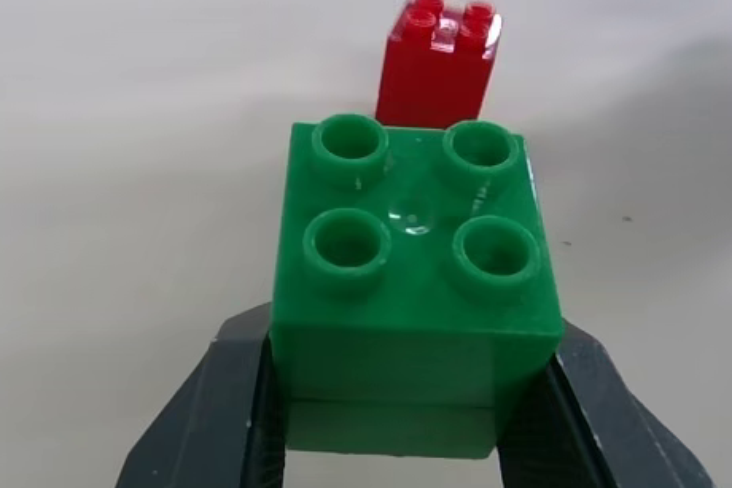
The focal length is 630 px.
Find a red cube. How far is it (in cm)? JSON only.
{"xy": [439, 56], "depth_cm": 18.4}
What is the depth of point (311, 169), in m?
0.086
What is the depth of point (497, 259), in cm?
7.7
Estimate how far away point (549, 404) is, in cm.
7.3
